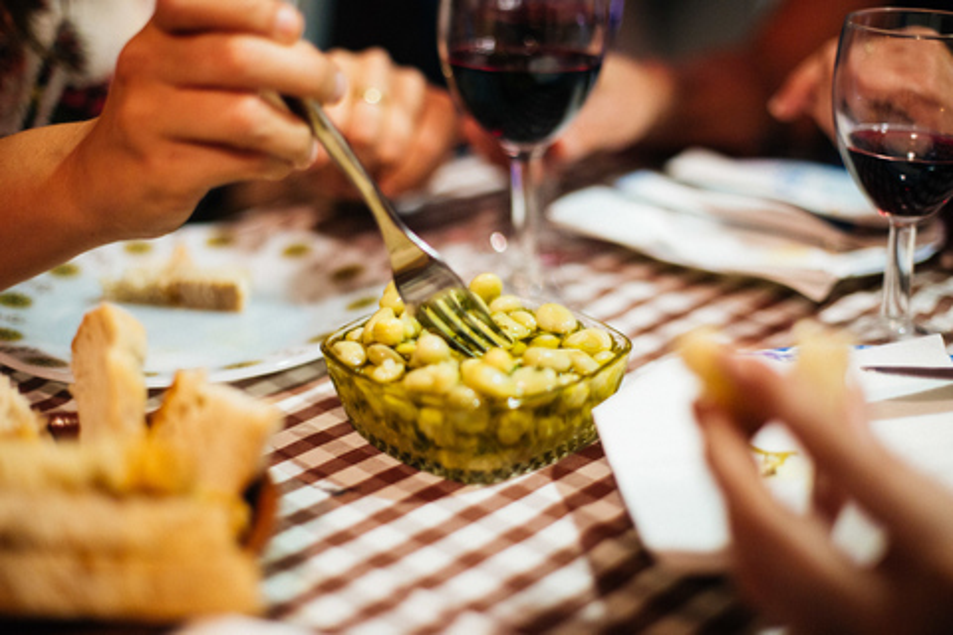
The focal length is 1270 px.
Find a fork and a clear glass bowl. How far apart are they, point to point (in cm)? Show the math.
Fork: at (411, 254), depth ≈ 53.6 cm
Clear glass bowl: at (481, 425), depth ≈ 48.7 cm
Gap in the image plane ≈ 7.4 cm
Depth gap = 53.6 − 48.7 = 4.9 cm
Straight-line distance = √(gap in the image plane² + depth gap²) = √(7.4² + 4.9²) = 8.9 cm
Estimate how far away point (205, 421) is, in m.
0.44
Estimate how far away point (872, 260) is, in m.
0.72
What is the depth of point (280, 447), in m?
0.55
